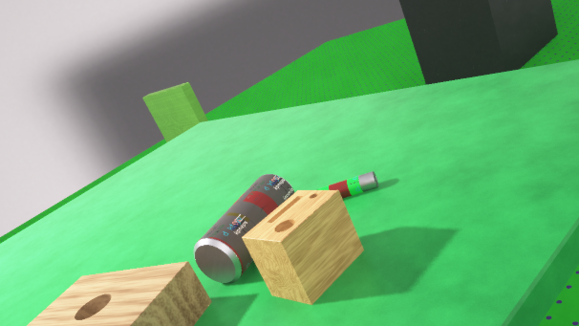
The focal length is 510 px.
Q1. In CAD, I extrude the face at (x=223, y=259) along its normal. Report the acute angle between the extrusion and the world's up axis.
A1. around 90 deg

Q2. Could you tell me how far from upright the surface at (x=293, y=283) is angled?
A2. around 0 deg

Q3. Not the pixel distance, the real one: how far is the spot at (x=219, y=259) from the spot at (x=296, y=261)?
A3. around 10.8cm

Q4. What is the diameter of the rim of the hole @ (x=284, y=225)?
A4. around 1.8cm

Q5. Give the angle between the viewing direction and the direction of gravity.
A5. around 73 deg

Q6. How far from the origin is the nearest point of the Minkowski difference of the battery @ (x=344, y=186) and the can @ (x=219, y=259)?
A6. around 2.3cm

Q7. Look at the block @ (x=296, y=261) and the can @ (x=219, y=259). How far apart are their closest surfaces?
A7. around 4.2cm

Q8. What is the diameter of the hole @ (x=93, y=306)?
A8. around 3.6cm

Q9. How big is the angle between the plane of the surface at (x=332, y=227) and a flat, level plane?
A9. around 90 deg

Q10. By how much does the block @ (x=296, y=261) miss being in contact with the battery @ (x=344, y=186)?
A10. around 8.5cm

